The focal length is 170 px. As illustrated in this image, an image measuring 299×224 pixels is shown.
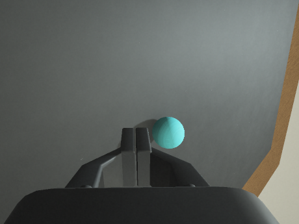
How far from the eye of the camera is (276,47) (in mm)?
656

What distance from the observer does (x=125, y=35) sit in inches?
9.31

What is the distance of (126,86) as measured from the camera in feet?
0.868

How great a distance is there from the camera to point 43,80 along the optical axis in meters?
0.183

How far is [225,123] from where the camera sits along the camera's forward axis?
1.811 ft

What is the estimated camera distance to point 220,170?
2.103 ft

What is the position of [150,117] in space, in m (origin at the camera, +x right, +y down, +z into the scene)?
(0.000, 0.008, 0.323)

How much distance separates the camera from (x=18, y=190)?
0.659 feet

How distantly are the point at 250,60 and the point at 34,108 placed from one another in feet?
1.887

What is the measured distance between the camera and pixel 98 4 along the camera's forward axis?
199 millimetres

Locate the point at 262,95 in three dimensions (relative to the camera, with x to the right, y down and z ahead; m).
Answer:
(0.416, -0.065, 0.704)

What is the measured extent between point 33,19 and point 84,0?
0.202 ft

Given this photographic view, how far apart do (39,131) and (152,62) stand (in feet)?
0.644

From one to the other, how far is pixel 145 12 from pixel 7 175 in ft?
0.909

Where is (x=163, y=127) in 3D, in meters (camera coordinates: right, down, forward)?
(0.023, 0.025, 0.299)

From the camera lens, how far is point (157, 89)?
313 millimetres
